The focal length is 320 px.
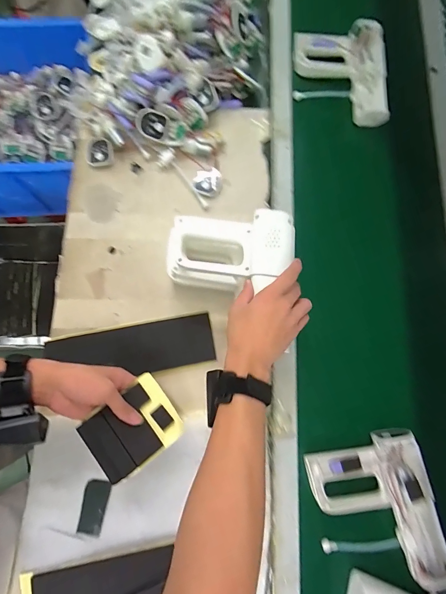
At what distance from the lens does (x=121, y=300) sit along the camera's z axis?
1.938 ft

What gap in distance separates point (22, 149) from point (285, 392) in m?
0.84

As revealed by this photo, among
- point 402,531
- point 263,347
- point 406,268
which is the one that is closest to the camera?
point 263,347

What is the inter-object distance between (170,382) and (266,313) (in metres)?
0.27

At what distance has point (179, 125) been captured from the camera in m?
0.64

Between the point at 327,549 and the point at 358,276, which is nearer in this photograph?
the point at 327,549

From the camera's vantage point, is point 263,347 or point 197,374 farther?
point 197,374

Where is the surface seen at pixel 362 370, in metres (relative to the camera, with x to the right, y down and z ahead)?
(0.315, 0.166, 0.718)

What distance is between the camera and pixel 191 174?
0.65m

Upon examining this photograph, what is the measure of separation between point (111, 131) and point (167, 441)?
57.3 centimetres

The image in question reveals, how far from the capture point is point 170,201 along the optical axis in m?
0.65

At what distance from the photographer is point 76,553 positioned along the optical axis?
51.0cm

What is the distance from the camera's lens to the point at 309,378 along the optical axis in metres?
0.74

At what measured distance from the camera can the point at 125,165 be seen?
0.65 meters

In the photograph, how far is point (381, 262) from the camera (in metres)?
0.68

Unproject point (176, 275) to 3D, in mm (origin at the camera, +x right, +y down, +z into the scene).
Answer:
(-80, -37, 546)

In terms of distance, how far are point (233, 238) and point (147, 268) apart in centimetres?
20.2

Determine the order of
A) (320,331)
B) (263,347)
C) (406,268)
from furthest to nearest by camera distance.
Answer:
(320,331) → (406,268) → (263,347)

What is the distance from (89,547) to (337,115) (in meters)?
0.92

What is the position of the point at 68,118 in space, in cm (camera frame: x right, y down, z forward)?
(-37.9, -43.8, 78.2)

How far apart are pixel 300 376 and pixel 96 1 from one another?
0.94 meters

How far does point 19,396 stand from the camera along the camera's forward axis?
14.53 inches
